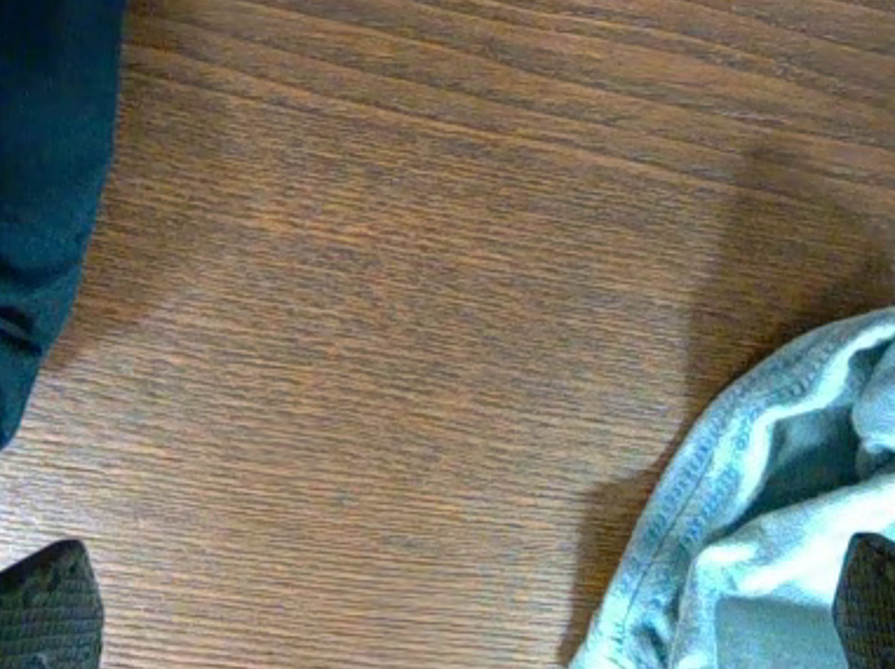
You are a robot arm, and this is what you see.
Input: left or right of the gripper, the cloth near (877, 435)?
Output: Right.
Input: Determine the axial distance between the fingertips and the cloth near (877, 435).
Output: Around 50 millimeters.
